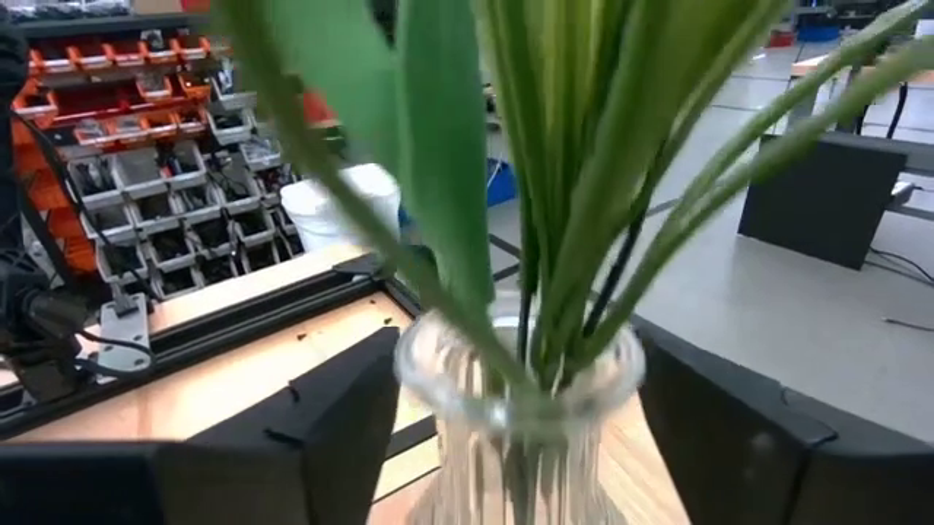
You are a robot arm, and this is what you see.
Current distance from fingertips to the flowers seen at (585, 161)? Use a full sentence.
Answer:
The distance from the fingertips to the flowers seen at (585, 161) is 1.9in.
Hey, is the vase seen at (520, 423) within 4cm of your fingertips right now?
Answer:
yes
